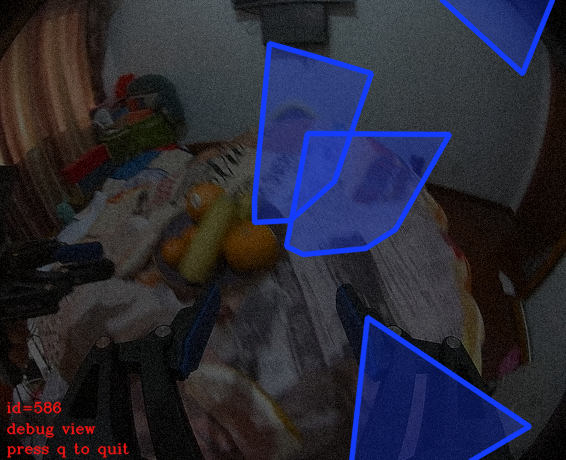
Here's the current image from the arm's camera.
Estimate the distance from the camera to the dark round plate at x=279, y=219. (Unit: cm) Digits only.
31.0
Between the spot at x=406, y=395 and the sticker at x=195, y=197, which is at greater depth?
sticker at x=195, y=197
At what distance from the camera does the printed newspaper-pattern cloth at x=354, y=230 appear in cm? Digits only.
30.9
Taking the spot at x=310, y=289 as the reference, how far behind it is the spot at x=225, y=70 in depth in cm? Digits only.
92.6
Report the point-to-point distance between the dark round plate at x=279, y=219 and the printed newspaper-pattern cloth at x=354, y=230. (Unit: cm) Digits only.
11.0
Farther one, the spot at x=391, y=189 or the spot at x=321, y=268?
spot at x=391, y=189
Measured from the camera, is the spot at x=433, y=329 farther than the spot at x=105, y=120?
nope
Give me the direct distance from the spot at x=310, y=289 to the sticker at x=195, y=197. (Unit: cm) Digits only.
20.2
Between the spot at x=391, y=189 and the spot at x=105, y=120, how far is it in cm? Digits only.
201.1
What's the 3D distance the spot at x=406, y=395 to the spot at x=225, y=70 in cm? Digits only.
167.0
